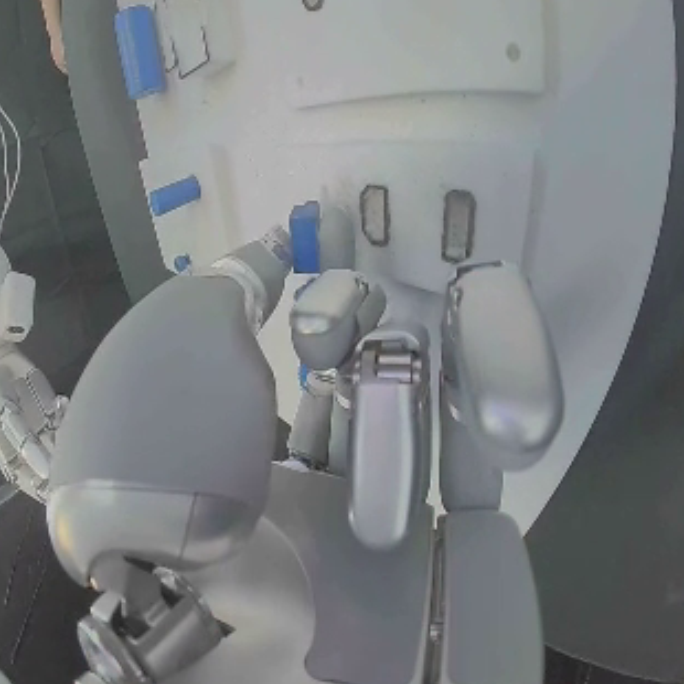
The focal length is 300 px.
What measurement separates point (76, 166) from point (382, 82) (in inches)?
45.24

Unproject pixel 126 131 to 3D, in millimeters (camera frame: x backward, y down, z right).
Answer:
(-265, -209, -260)

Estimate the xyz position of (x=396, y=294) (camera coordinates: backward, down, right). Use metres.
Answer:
(-0.155, -0.019, 0.028)

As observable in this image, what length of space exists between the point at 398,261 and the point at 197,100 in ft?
0.562

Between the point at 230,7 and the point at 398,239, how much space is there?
0.465 ft

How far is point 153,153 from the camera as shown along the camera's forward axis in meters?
0.233

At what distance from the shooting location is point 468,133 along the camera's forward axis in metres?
0.099

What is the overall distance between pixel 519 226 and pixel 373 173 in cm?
6.2

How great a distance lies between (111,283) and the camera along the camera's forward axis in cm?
99.5

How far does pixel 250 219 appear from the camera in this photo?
0.194 meters

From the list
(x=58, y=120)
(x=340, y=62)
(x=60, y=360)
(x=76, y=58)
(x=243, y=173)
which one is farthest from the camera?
(x=60, y=360)

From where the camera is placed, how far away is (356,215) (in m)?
0.137

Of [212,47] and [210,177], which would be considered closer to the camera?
[212,47]

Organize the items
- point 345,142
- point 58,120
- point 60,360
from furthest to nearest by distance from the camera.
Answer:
point 60,360
point 58,120
point 345,142

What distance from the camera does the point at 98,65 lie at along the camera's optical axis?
23.7 cm

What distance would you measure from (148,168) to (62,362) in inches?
46.89

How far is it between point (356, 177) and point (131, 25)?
0.210 m

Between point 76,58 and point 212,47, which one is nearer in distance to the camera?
point 212,47

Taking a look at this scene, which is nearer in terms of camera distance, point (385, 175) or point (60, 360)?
point (385, 175)

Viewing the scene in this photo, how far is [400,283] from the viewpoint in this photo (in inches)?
5.89

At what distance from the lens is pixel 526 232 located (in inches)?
3.97

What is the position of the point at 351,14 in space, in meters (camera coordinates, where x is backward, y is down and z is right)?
(-0.091, -0.103, 0.010)

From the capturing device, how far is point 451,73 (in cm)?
8.6
